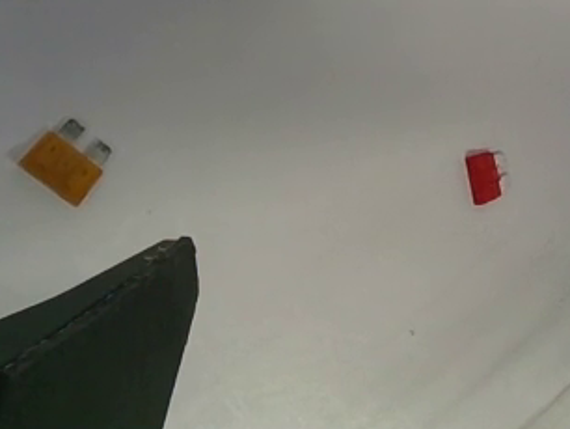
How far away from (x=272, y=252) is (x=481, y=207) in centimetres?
8.7

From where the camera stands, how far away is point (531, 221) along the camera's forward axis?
284mm

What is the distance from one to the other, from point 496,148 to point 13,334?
0.692 ft

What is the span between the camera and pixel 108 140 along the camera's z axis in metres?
0.217

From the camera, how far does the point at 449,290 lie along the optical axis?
0.883 ft

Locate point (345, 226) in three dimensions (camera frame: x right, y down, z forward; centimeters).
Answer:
(2.1, 0.4, 25.0)

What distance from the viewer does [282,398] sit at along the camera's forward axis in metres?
0.244

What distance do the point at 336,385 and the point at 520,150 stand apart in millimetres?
116

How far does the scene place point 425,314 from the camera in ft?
0.871

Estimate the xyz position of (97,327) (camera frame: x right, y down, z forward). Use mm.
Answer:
(-28, 17, 118)

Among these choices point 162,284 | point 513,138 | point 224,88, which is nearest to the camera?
point 162,284

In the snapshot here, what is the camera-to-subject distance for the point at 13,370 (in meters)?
0.097

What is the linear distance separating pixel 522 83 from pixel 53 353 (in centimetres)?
22.6

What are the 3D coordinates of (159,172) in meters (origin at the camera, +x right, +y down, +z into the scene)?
(-0.036, -0.013, 0.224)

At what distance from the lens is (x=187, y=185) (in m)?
0.227

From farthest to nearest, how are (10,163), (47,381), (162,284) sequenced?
1. (10,163)
2. (162,284)
3. (47,381)

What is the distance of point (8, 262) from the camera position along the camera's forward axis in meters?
0.210

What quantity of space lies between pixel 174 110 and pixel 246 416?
3.87 inches

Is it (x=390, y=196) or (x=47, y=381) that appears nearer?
(x=47, y=381)

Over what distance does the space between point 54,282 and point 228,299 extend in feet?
0.165

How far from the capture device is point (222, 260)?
9.20 inches

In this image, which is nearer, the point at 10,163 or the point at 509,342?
the point at 10,163

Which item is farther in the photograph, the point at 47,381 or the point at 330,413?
the point at 330,413
